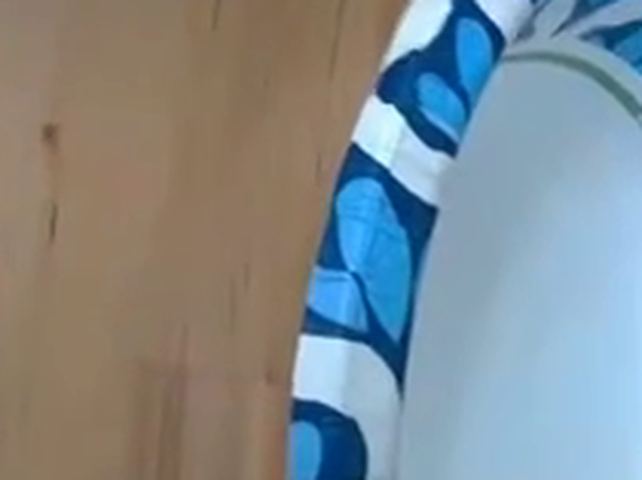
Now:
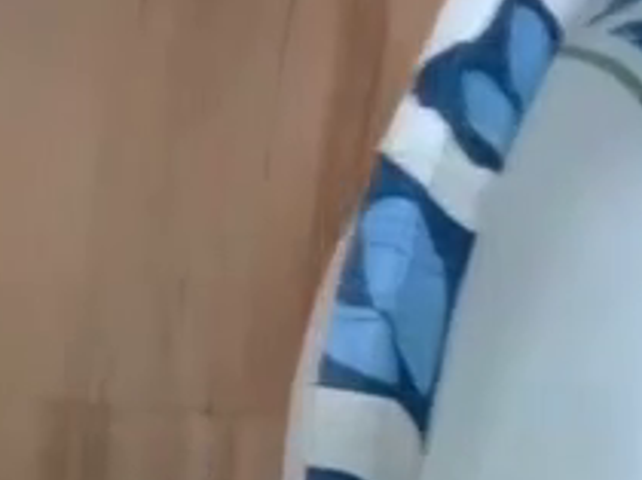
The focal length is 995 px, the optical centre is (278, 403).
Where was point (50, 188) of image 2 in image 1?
[138, 184]
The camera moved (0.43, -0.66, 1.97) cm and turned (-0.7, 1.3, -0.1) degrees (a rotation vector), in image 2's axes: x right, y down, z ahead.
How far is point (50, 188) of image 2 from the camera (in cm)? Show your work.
In image 1: (138, 184)
Lens distortion: small
With the camera's turn undone = (138, 184) rotated by (0.7, -1.3, 0.1) degrees = (115, 170)
Parallax in x = 115 - 50 = 65 px
Pixels from centre = 115 - 278 = -163 px
Depth = (focal length * move right - pixels from centre * move ahead) / parallax = (995 * 0.43 - (-163) * 1.97) / 65 = (427.85 - (-321.11)) / 65 = 748.96 / 65 = 11.5 cm
